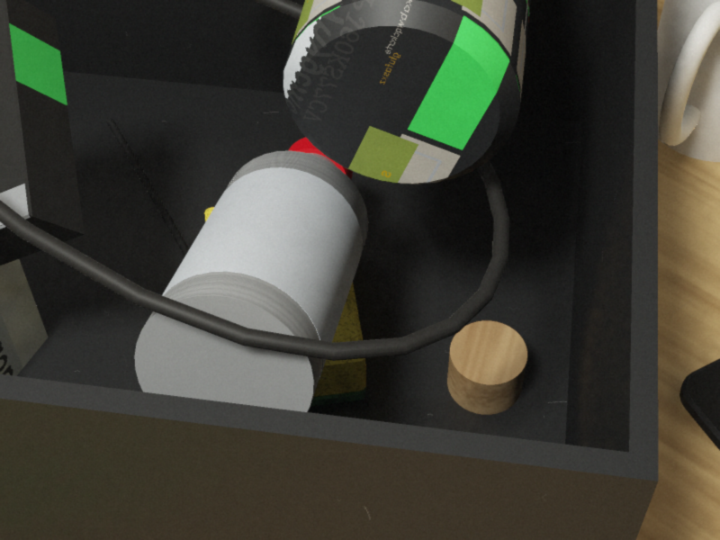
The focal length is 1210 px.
Q1. Let me know the depth of the cylinder located at 486,367. Reply in plain English.
A1. From where the picture was taken, the cylinder located at 486,367 is about 19.3 inches away.

Q2. If you measured from the camera, would the bottle located at 261,281 or the mug located at 706,84 be closer? Reply in plain English.
A2. Of the bottle located at 261,281 and the mug located at 706,84, the lower depth value goes to the bottle.

Q3. How far off is the surface at 586,406 from whoever took this picture? Reply in plain English.
A3. The distance between the lens and the surface at 586,406 is 16.7 inches.

Q4. How far back from the lens is the surface at 274,492? Reply in plain English.
A4. The camera depth at the surface at 274,492 is 13.1 inches.

